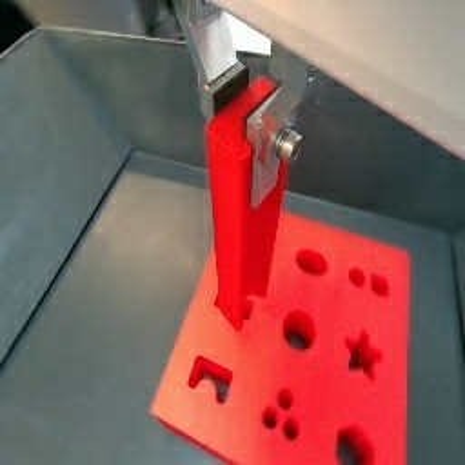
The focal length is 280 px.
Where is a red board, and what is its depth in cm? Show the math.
Position in the image: (340, 298)
Edges: (178, 337), (406, 340)
Apparent span = sqrt((406 - 178)**2 + (340 - 337)**2) = 228 px
Actual span ~ 24.3 cm
Distance from the camera = focal length * actual span / apparent span = 280 * 24.3 / 228 = 29.8 cm
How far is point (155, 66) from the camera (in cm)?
43.9
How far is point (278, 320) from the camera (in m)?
0.314
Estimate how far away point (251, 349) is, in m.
0.301
